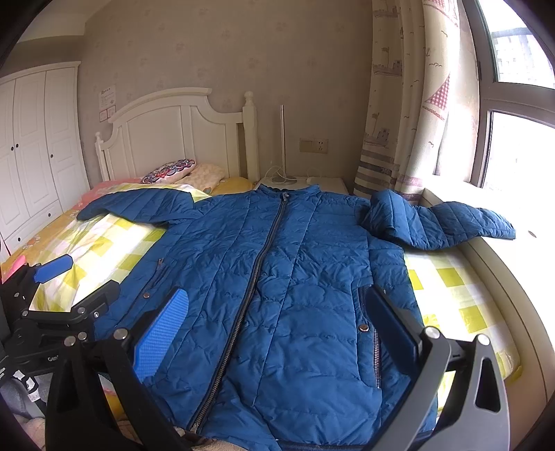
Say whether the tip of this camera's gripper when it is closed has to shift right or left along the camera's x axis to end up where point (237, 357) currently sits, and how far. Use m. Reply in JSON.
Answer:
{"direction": "left", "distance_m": 0.048}

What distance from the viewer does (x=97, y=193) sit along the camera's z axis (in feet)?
3.917

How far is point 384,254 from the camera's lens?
1.193ft

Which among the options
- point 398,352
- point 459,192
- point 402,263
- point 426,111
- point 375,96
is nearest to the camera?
point 398,352

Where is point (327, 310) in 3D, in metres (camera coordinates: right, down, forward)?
(0.068, 0.110, 0.276)

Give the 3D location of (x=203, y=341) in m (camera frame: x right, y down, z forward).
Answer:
(-0.094, 0.143, 0.237)

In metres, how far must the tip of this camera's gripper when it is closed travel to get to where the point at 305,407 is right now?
0.142

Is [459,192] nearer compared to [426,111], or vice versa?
[426,111]

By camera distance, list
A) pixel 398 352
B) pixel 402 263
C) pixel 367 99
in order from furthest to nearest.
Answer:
pixel 367 99 > pixel 402 263 > pixel 398 352

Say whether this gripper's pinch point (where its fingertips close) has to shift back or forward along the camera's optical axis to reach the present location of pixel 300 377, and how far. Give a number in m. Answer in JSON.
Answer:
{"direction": "forward", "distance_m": 0.057}

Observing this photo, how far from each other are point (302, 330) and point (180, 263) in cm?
26.3

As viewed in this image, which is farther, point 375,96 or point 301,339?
point 375,96

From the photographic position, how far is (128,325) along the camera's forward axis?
0.247m

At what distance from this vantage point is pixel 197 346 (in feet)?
0.753

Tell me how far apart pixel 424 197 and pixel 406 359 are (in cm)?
71.3

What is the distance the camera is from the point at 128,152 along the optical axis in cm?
136.8

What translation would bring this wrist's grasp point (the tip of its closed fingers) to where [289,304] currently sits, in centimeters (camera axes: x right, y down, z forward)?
(1.5, 6.9, 16.3)

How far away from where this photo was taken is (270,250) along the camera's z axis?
0.406 metres

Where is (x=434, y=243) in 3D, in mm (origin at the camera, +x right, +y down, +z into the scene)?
(344, 29, 380)

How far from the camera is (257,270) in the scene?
0.360m

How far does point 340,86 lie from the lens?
1.038 metres

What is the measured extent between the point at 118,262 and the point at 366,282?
1.716 ft

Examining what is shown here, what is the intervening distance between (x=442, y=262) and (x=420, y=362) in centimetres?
43.7

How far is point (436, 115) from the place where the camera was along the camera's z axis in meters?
0.428

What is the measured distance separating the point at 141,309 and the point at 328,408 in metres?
0.304

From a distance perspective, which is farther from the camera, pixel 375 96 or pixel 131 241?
pixel 375 96

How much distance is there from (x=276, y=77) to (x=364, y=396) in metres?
1.418
